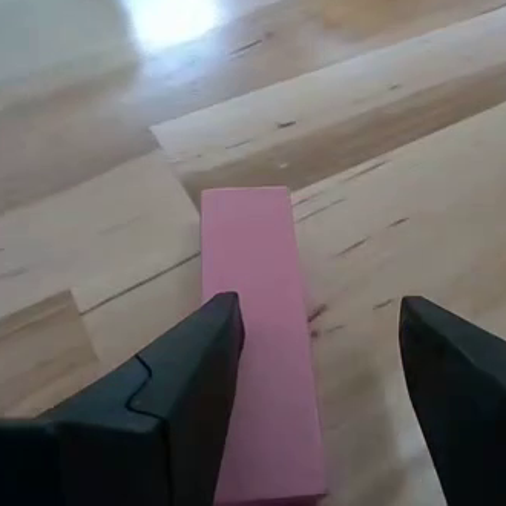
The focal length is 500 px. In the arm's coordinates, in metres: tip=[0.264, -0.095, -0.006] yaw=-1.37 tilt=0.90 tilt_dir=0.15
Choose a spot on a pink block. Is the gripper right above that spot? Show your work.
Pink block: pixel (259, 338)
Going straight down, the gripper lands at: (317, 339)
Gap right in the image ≈ -0.014 m
Gap up in the image ≈ -0.003 m
Image right, in the arm's axes = (cos(yaw), sin(yaw)) = (cos(-1.37), sin(-1.37)) = (0.199, -0.980)
Image up, in the arm's axes = (-sin(yaw), cos(yaw)) = (0.980, 0.199)
Move = gap right * image right + gap up * image up = -0.014 * (0.199, -0.980) + (-0.003) * (0.980, 0.199) = (-0.006, 0.013) m
Target = tip + move = (0.264, -0.095) + (-0.006, 0.013) = (0.258, -0.082) m
Length of the move = sqrt((-0.006)^2 + 0.013^2) = 0.014 m
Lined up (within 0.02 m)? 0.014 < 0.02, so yes
